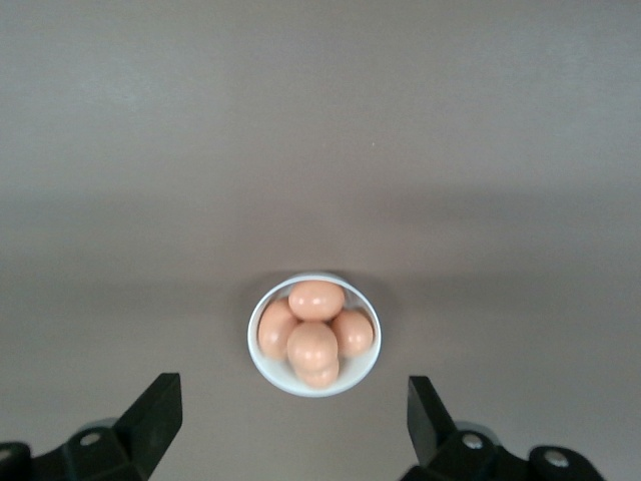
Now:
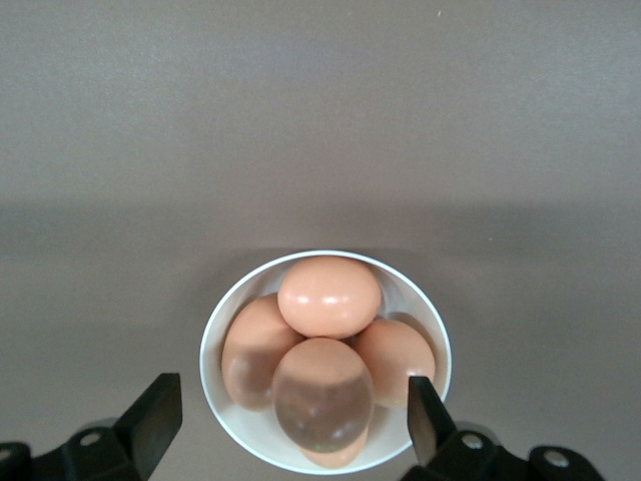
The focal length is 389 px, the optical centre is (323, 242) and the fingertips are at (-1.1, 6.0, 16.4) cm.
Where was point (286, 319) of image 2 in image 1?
[293, 311]
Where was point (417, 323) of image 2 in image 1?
[365, 312]
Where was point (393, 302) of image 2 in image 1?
[354, 300]
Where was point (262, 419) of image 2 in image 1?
[280, 364]
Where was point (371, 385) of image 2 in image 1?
[337, 344]
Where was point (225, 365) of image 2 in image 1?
[260, 336]
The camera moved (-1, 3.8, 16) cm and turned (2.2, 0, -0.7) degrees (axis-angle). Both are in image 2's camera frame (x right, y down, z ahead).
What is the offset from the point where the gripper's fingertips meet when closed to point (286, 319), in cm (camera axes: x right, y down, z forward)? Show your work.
Same point in image 1: (293, 311)
Lens distortion: small
With the camera's turn undone = (293, 311) rotated by (-2.2, 0, 0.7) degrees = (292, 326)
Parallax in y = 326 − 319 = 7 px, too small to triangulate
Estimated depth ≈ 18.5 cm
Right of the camera = (x − centre x) × depth ÷ focal length = (286 − 323) × 18.5 ÷ 389 = -1.8 cm
Down from the camera = (y − centre y) × depth ÷ focal length = (319 − 242) × 18.5 ÷ 389 = 3.7 cm
Offset = (right, down, depth) − fingertips = (-1.8, 3.7, 18.5) − (-1.1, 6.0, 16.4) = (-0.7, -2.3, 2.1) cm
Between the fingers? no
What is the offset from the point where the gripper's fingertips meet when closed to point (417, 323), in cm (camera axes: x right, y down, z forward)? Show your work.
Same point in image 1: (365, 312)
Lens distortion: small
With the camera's turn undone = (365, 312) rotated by (-2.2, 0, 0.7) degrees = (364, 328)
Parallax in x = 364 − 417 = -53 px
Pixels from centre = 364 − 323 = 41 px
Depth = (focal length × move right − pixels from centre × move ahead) ÷ parallax = (389 × (-1) − 41 × 16) ÷ (-53) = (-389 − 656) ÷ (-53) = -1045 ÷ (-53) = 19.7 cm
Right of the camera = (x − centre x) × depth ÷ focal length = (417 − 323) × 19.7 ÷ 389 = 4.8 cm
Down from the camera = (y − centre y) × depth ÷ focal length = (323 − 242) × 19.7 ÷ 389 = 4.1 cm
Offset = (right, down, depth) − fingertips = (4.8, 4.1, 19.7) − (-1.1, 6.0, 16.4) = (5.9, -1.9, 3.3) cm
Between the fingers? no
